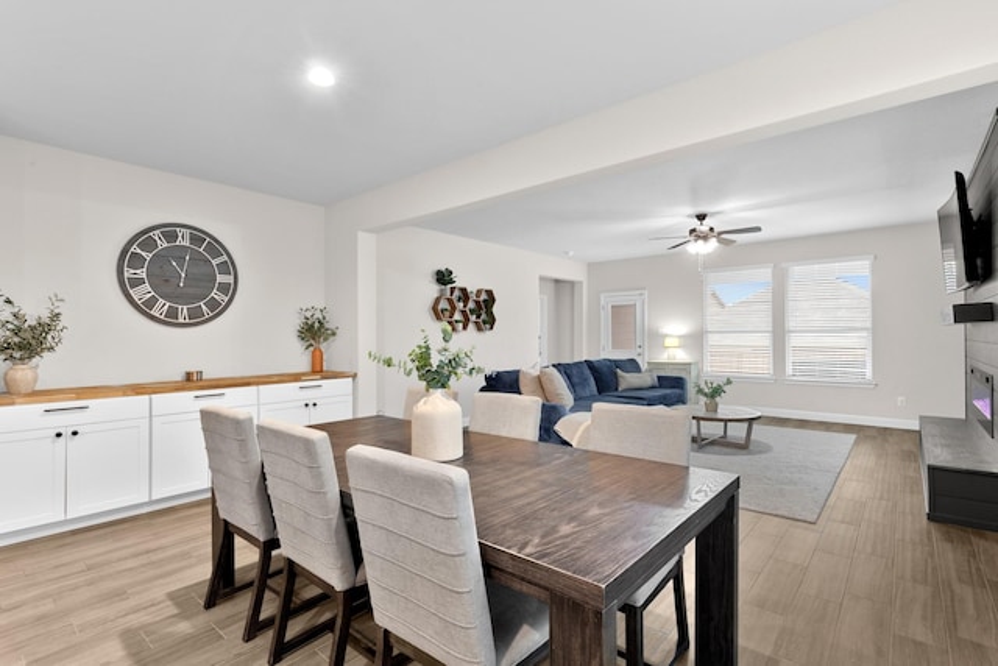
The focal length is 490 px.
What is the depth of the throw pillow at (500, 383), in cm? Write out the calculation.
Endpoints: (481, 388), (520, 388)
Actual size ≈ 39.7 cm
Apparent size = 520 − 481 = 39 px
Distance = focal length × actual size / apparent size = 490 × 39.7 / 39 = 498.8 cm
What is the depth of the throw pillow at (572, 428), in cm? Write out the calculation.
Endpoints: (590, 411), (571, 446)
Actual size ≈ 30.6 cm
Apparent size = √((590 − 571)² + (446 − 411)²) = 40 px
Distance = focal length × actual size / apparent size = 490 × 30.6 / 40 = 374.9 cm
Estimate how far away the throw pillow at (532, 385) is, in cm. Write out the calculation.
Endpoints: (519, 370), (544, 401)
Actual size ≈ 40.0 cm
Apparent size = √((544 − 519)² + (401 − 370)²) = 40 px
Distance = focal length × actual size / apparent size = 490 × 40.0 / 40 = 490.0 cm
